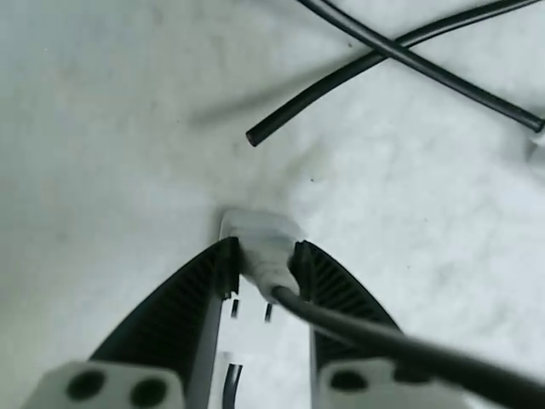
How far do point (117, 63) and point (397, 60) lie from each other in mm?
93

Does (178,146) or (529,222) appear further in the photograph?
(529,222)

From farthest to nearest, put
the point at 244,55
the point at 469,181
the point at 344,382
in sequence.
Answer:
the point at 469,181
the point at 244,55
the point at 344,382

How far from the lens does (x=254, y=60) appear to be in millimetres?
131

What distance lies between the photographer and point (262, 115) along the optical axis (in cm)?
13.6

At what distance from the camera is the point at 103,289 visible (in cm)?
15.0

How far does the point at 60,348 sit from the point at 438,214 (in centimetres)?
16.1

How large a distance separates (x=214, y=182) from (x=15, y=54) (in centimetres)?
7.5

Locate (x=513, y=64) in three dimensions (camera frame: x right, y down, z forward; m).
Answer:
(0.087, -0.048, 0.138)

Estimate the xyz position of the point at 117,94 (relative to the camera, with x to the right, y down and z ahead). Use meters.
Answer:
(-0.051, -0.035, 0.131)

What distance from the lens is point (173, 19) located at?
12.5 centimetres

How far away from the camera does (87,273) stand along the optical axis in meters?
0.15

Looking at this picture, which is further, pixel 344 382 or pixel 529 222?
pixel 529 222

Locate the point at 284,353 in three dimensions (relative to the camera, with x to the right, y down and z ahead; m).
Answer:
(0.007, 0.065, 0.164)

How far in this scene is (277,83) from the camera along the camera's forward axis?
134 mm

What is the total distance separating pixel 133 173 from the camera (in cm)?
13.8

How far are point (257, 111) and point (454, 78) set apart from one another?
69 mm

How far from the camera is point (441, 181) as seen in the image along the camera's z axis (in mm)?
150

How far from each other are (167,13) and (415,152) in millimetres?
99

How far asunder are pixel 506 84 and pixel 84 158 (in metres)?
0.15

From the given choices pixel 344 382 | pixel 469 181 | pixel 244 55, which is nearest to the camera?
pixel 344 382

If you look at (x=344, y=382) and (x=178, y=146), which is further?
(x=178, y=146)

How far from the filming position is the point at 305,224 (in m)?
0.15
